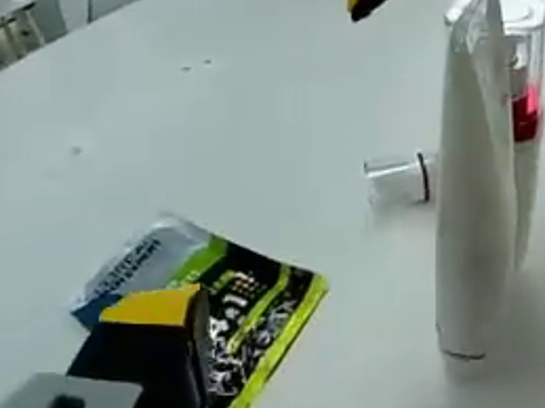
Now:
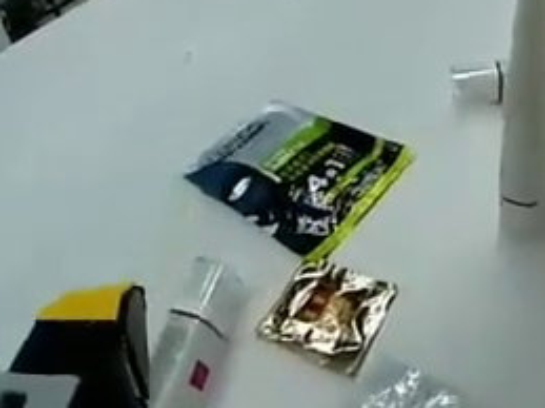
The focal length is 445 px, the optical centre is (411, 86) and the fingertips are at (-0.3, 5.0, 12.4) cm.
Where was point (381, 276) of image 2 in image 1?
out of view
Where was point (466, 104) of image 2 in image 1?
[385, 207]
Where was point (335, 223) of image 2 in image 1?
[243, 380]
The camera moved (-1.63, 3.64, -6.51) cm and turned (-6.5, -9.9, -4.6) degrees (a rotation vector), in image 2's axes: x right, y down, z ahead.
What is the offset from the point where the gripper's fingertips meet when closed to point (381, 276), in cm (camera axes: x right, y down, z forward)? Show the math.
In image 1: out of view, so can't triangulate
Estimated depth ≈ 24.5 cm
Right of the camera ≈ -1.8 cm
Down from the camera ≈ 11.2 cm
Offset = (right, down, depth) - fingertips = (-1.8, 11.2, 24.5) - (-0.3, 5.0, 12.4) = (-1.5, 6.2, 12.1) cm
Between the fingers? no
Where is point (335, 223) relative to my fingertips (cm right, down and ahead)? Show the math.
In image 1: (243, 380)
Lens distortion: too large to triangulate
Estimated depth ≈ 28.1 cm
Right of the camera ≈ -5.0 cm
Down from the camera ≈ 9.1 cm
Offset = (right, down, depth) - fingertips = (-5.0, 9.1, 28.1) - (-0.3, 5.0, 12.4) = (-4.7, 4.1, 15.7) cm
Between the fingers? no
